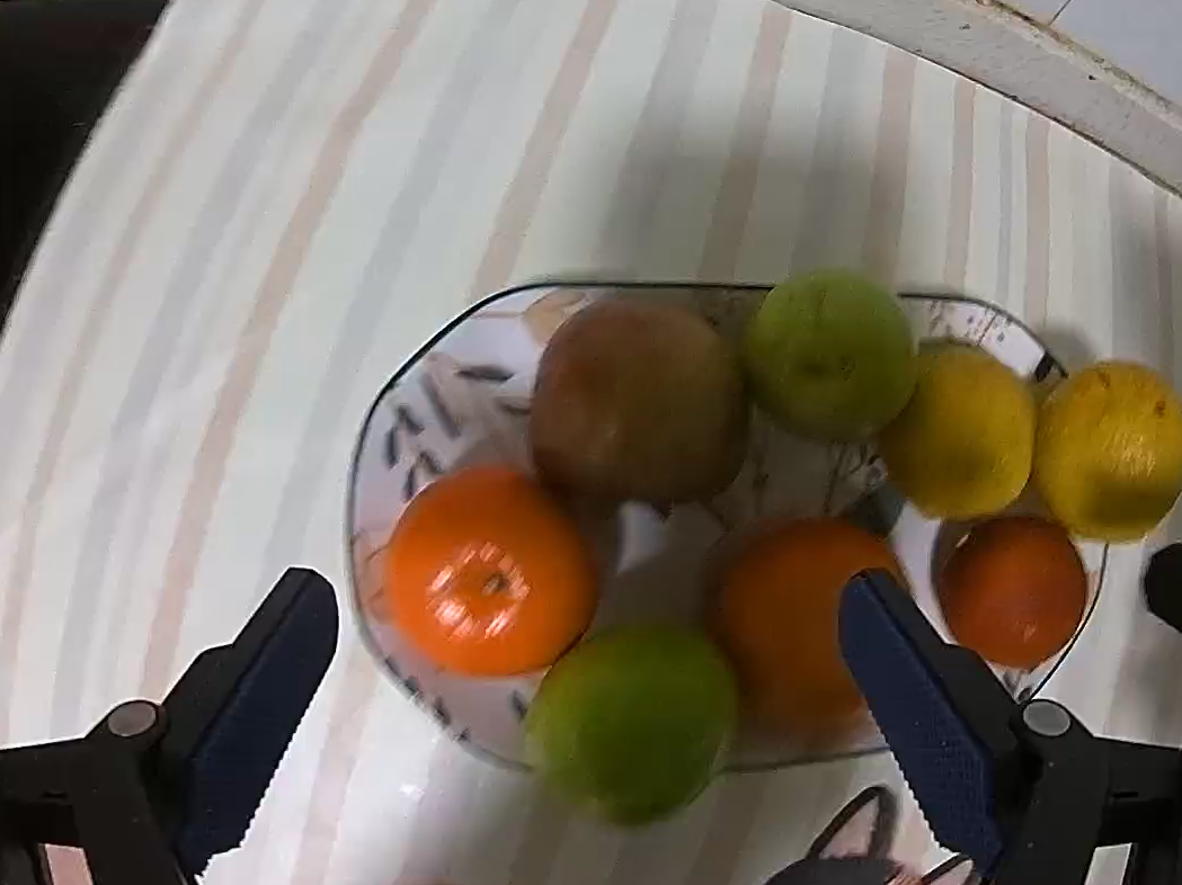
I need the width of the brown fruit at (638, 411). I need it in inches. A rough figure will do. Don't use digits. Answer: two inches
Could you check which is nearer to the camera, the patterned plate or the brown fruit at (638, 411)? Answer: the brown fruit
